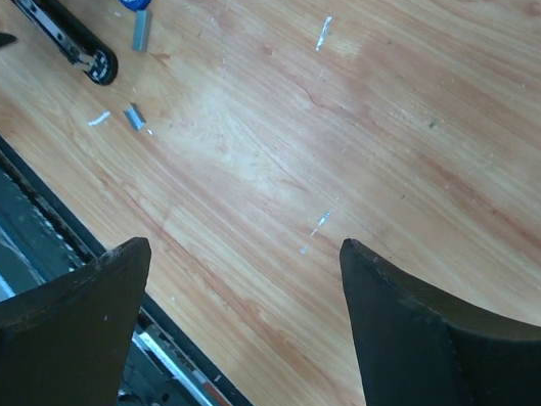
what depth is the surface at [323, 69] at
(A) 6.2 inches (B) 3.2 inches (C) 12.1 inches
C
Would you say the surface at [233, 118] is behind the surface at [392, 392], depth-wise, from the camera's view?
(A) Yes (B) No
A
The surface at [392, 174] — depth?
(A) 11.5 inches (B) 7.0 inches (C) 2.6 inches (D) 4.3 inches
A
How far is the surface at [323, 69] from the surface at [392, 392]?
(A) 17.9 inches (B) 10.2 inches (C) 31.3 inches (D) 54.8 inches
B
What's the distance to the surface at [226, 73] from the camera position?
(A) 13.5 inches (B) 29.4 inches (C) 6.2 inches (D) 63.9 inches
A
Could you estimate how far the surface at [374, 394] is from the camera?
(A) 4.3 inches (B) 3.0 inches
A
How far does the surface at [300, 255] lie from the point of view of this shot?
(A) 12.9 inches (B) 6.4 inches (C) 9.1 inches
A
